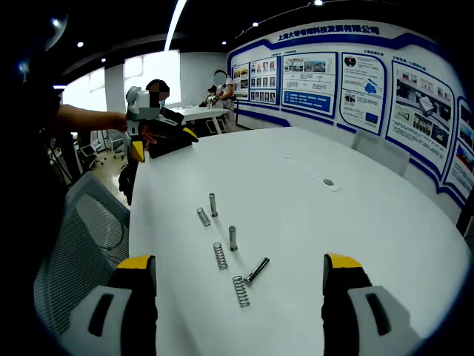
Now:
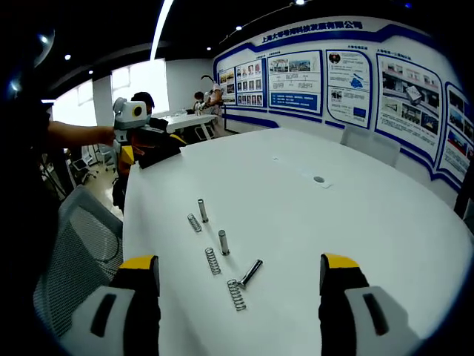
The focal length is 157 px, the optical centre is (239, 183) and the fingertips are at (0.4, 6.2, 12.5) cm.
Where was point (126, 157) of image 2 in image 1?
[135, 154]
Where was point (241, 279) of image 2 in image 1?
[247, 276]
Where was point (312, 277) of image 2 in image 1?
[315, 277]
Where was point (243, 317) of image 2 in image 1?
[246, 314]
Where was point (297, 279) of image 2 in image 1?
[301, 279]
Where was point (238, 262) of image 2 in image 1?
[245, 259]
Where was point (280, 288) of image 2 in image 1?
[284, 286]
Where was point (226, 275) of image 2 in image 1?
[232, 271]
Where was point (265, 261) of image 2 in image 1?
[271, 259]
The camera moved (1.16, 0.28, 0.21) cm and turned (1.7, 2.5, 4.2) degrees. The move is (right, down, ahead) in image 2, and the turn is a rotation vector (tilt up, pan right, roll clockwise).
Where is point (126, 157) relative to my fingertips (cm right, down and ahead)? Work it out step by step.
Match in image 1: (135, 154)
Lens distortion: too large to triangulate
Estimated depth ≈ 22.3 cm
Right of the camera ≈ -20.2 cm
Down from the camera ≈ -4.7 cm
Offset = (right, down, depth) − fingertips = (-20.2, -4.7, 22.3) − (0.4, 6.2, 12.5) = (-20.6, -10.9, 9.8) cm
Between the fingers? no
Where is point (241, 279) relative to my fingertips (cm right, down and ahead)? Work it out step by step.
Match in image 1: (247, 276)
Lens distortion: too large to triangulate
Estimated depth ≈ 21.6 cm
Right of the camera ≈ 0.3 cm
Down from the camera ≈ 15.3 cm
Offset = (right, down, depth) − fingertips = (0.3, 15.3, 21.6) − (0.4, 6.2, 12.5) = (-0.1, 9.1, 9.1) cm
Between the fingers? no
